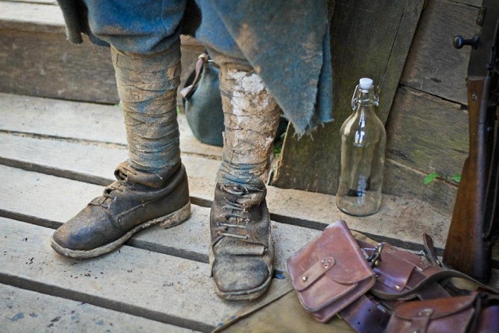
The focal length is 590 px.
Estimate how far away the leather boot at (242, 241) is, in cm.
152.1
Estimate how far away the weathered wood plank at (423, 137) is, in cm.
174.3
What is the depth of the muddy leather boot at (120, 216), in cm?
160.4
